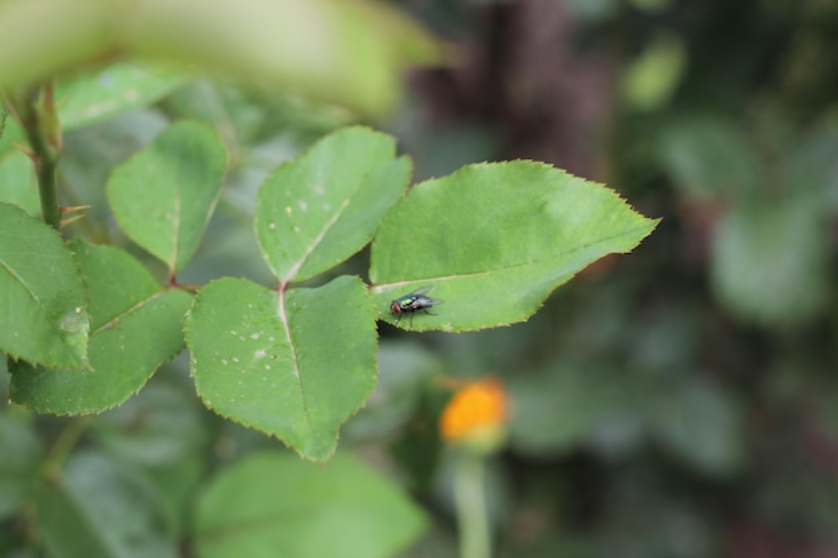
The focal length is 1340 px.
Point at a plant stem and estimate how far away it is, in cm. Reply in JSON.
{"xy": [42, 146], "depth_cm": 23.7}
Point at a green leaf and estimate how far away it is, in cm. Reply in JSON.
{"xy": [495, 241], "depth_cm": 24.2}
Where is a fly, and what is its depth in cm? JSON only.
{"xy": [414, 304], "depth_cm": 24.9}
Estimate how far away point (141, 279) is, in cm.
25.7
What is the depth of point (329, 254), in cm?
25.8
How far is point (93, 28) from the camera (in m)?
0.157
